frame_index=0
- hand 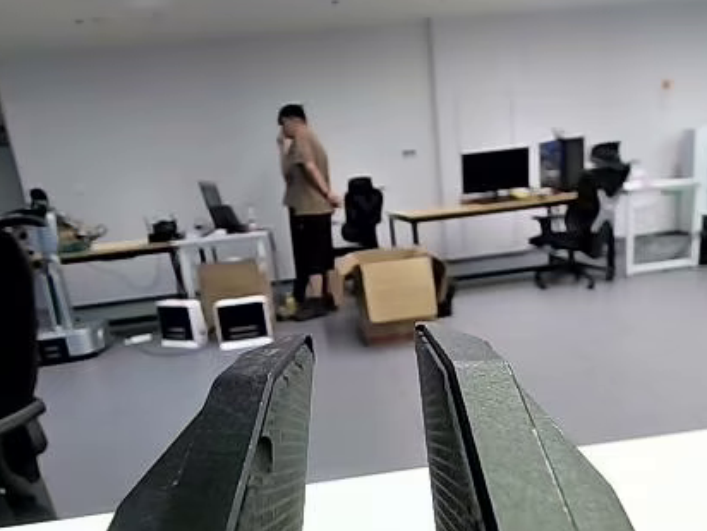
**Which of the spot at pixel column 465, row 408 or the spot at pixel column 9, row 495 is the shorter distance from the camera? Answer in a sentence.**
Depth-wise, of the spot at pixel column 465, row 408 and the spot at pixel column 9, row 495, the nearer is the spot at pixel column 465, row 408.

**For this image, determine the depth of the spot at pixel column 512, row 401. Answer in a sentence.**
The depth at the spot at pixel column 512, row 401 is 2.7 in.

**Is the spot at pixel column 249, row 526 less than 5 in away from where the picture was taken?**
Yep

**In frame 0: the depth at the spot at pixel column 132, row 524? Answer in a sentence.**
In camera coordinates, the spot at pixel column 132, row 524 has a depth of 2.1 in.

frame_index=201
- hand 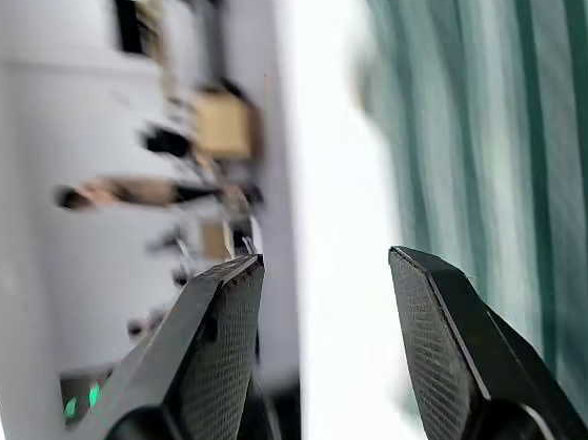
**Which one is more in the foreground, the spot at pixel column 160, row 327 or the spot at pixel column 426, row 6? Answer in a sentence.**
Looking at the spot at pixel column 160, row 327 and the spot at pixel column 426, row 6, what sits nearer the lens is the spot at pixel column 160, row 327.

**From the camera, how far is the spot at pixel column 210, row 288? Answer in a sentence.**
The image puts the spot at pixel column 210, row 288 at a depth of 2.7 in.

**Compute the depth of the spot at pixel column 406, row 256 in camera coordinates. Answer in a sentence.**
The distance between the camera and the spot at pixel column 406, row 256 comes out to 3.3 in.

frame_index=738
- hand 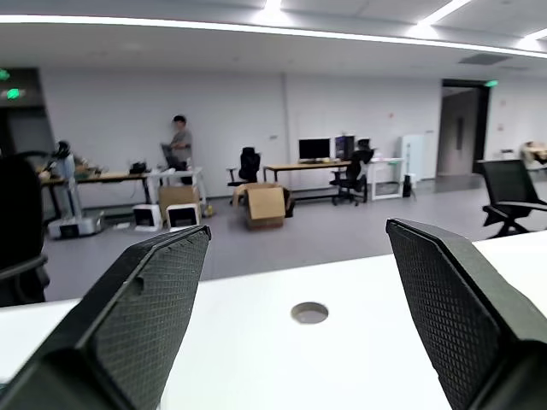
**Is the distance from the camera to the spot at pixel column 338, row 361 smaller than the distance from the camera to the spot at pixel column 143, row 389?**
Nope

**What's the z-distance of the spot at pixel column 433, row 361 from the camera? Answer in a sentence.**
The distance between the camera and the spot at pixel column 433, row 361 comes out to 2.8 in.

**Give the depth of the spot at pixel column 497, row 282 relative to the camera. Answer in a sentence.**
Relative to the camera, the spot at pixel column 497, row 282 sits at a depth of 2.2 in.

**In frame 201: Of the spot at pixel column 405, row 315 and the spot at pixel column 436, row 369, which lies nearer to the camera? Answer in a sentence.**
Between the spot at pixel column 436, row 369 and the spot at pixel column 405, row 315, the nearer to the camera turns out to be the spot at pixel column 436, row 369.

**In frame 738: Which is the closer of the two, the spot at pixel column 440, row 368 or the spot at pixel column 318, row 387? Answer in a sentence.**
Looking at the spot at pixel column 440, row 368 and the spot at pixel column 318, row 387, what sits nearer the lens is the spot at pixel column 440, row 368.

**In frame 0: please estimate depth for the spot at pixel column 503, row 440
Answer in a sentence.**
The depth at the spot at pixel column 503, row 440 is 2.5 in.

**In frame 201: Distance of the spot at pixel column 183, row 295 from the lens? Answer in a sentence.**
The spot at pixel column 183, row 295 lies at roughly 2.7 in from the camera.

